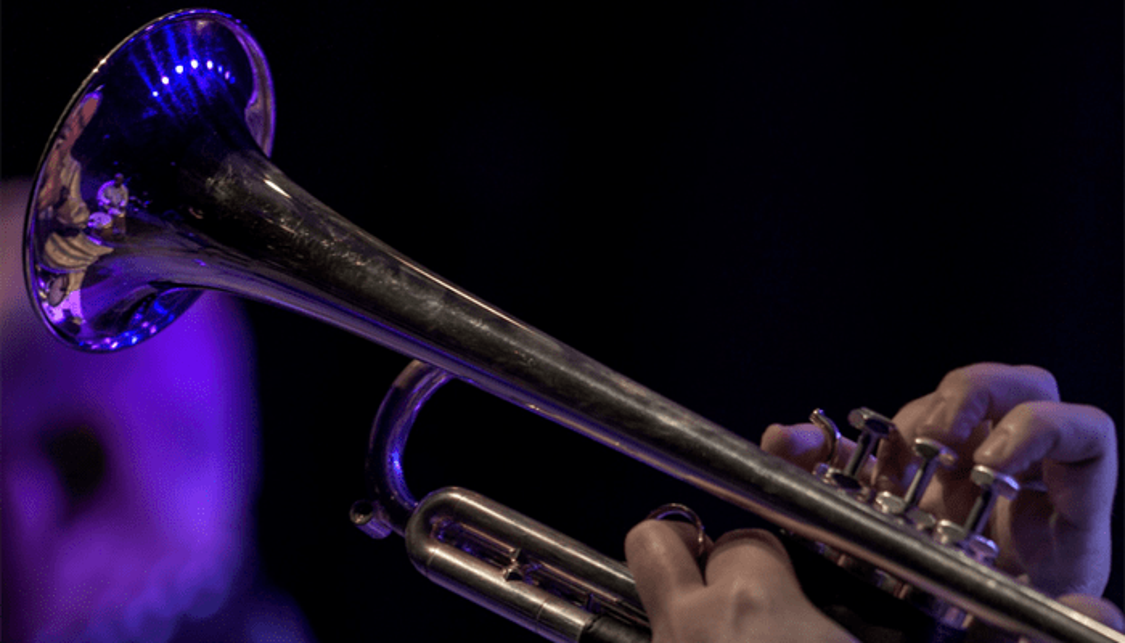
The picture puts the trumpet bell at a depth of 0.257 metres.
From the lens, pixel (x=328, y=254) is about 0.240 metres away.
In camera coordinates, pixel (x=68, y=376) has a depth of 0.355 metres.
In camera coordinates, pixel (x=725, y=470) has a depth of 0.214 metres.
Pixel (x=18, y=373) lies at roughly 0.337 metres from the camera.
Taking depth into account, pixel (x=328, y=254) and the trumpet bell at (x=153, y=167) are 0.070 metres apart.
